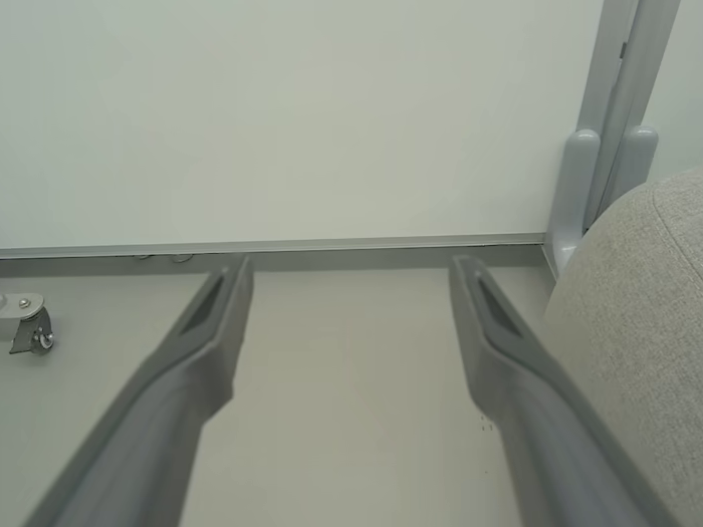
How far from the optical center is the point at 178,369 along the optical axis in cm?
7.9

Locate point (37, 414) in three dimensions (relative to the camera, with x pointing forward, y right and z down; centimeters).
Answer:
(64.8, -43.2, 20.7)

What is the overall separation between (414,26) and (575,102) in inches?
8.71

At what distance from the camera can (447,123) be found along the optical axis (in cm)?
62.9

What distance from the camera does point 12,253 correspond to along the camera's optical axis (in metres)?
0.807

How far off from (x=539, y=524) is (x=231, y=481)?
22.16 inches

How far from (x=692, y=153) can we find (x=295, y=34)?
1.728 feet

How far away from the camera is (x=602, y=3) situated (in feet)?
1.760

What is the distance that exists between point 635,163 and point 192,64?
575 mm

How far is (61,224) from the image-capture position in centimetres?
76.0

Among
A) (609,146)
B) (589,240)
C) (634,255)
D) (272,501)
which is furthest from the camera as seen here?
(609,146)

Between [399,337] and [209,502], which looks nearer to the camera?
[209,502]

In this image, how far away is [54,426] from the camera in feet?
2.070

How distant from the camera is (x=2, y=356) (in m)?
0.731

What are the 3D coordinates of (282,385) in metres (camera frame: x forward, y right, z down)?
(0.657, -0.094, 0.164)

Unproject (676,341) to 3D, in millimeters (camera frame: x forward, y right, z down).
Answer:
(282, 184, 44)

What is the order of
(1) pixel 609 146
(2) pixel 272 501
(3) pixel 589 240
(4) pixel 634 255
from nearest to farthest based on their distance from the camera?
1. (4) pixel 634 255
2. (3) pixel 589 240
3. (2) pixel 272 501
4. (1) pixel 609 146

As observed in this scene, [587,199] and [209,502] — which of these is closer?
[209,502]

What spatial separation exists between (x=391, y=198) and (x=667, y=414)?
0.482 metres

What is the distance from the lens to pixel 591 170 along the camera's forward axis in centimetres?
64.9

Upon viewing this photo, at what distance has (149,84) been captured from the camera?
1.996 feet

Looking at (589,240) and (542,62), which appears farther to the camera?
(542,62)

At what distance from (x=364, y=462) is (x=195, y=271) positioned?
1.514 feet
